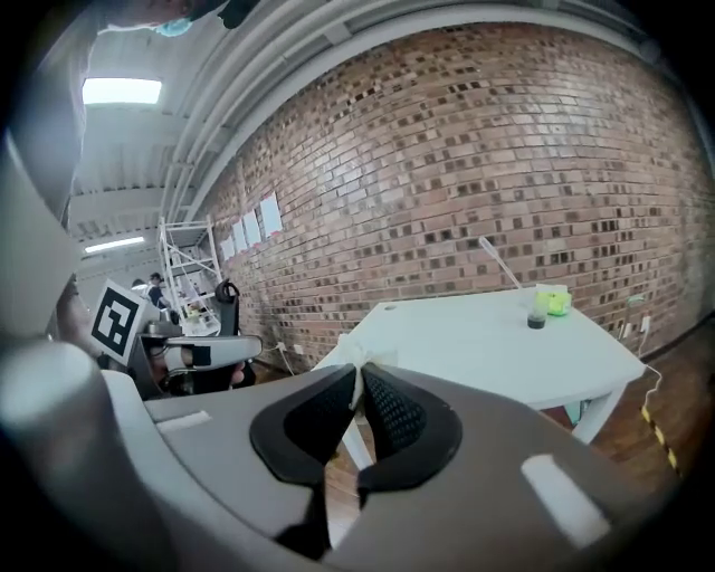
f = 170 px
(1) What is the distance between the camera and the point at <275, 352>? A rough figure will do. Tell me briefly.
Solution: About 155 cm from the camera.
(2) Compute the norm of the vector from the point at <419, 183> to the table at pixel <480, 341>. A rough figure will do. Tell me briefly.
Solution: Best guess: 69 cm.
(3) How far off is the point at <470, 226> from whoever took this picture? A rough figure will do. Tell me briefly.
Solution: 64 cm, roughly.
